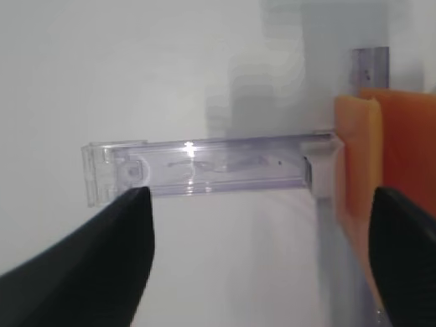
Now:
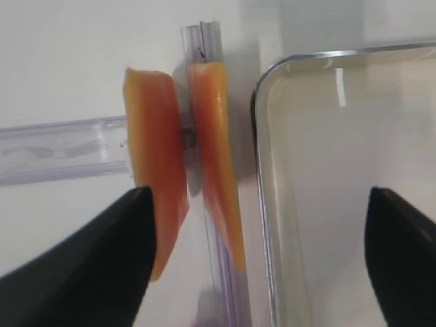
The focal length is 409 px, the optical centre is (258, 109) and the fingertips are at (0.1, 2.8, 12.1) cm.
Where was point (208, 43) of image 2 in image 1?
[376, 66]
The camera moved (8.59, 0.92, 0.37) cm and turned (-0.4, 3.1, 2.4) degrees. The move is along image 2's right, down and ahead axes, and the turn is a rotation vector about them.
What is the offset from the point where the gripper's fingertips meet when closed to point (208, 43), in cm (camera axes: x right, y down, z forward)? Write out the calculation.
In image 1: (376, 66)
Lens distortion: small
With the camera's turn undone = (376, 66) rotated by (0.4, -3.1, -2.4) degrees = (351, 59)
Disparity in x = 351 - 208 = 143 px
Pixels from centre = 351 - 258 = 93 px
Depth = (focal length · move right - pixels from centre · move ahead) / disparity = (409 · 8.59 - 93 · 0.37) / 143 = (3513.31 - 34.41) / 143 = 3478.9 / 143 = 24.3 cm
Right of the camera = (x - centre x) · depth / focal length = (208 - 258) · 24.3 / 409 = -3.0 cm
Down from the camera = (y - centre y) · depth / focal length = (43 - 109) · 24.3 / 409 = -3.9 cm
From the fingertips = (right, down, depth) - fingertips = (-3.0, -3.9, 24.3) - (0.1, 2.8, 12.1) = (-3.1, -6.7, 12.2) cm
Would the fingertips close on that exact spot? no
